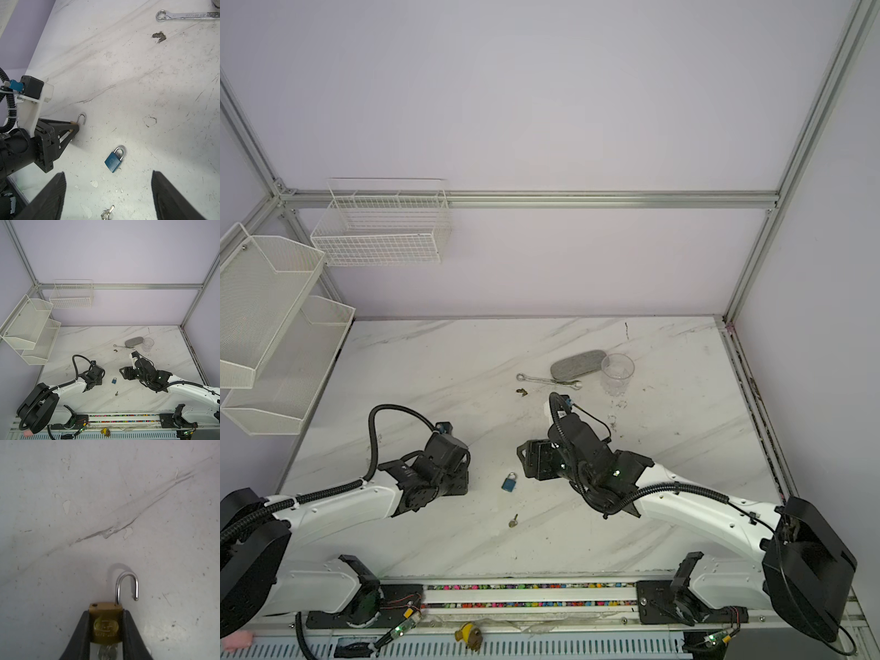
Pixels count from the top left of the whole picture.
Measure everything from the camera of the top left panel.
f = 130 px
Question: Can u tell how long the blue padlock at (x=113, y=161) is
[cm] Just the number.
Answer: 4.3

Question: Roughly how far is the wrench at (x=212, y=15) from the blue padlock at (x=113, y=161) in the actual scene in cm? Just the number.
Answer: 29.8

